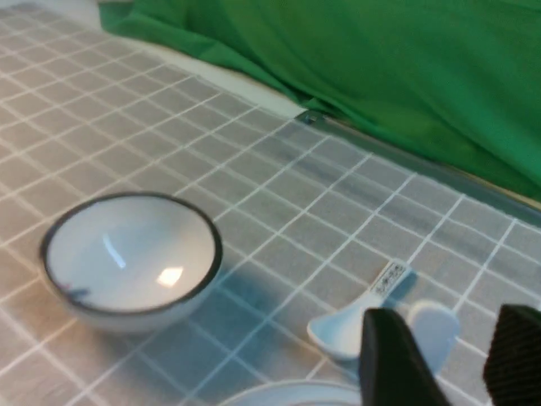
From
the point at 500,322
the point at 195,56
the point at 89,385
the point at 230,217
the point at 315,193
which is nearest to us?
the point at 500,322

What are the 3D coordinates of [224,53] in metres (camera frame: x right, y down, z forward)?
(-0.056, -0.183, 0.630)

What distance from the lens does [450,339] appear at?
18.4 cm

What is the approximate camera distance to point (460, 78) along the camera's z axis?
1.565ft

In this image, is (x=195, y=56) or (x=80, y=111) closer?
(x=80, y=111)

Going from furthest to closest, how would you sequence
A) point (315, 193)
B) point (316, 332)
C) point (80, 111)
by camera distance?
point (80, 111) > point (315, 193) > point (316, 332)

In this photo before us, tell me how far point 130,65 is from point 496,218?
44.3 cm

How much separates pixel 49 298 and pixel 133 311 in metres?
0.100

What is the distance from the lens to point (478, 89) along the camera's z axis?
1.547 feet

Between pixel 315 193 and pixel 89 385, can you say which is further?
pixel 315 193

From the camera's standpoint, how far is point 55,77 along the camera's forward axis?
1.916 ft

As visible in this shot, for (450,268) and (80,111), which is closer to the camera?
(450,268)

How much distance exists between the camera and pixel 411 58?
0.499m

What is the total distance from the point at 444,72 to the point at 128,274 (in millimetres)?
340

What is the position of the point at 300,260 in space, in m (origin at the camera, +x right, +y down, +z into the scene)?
(0.024, 0.045, 0.401)

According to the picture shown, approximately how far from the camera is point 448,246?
1.403ft

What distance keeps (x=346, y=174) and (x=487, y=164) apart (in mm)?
134

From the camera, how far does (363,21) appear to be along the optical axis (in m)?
0.516

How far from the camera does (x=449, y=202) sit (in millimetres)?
471

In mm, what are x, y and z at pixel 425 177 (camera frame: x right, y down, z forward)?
(149, -25, 497)

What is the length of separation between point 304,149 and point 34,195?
254 mm

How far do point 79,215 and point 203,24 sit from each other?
39.4cm

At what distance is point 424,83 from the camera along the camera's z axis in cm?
50.0
